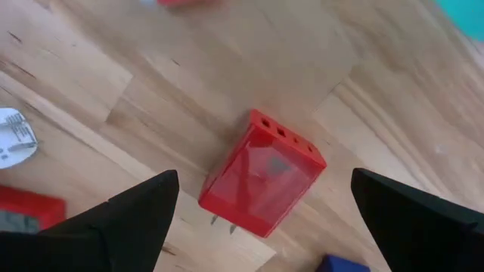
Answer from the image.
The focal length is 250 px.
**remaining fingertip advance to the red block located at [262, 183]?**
approx. 18 mm

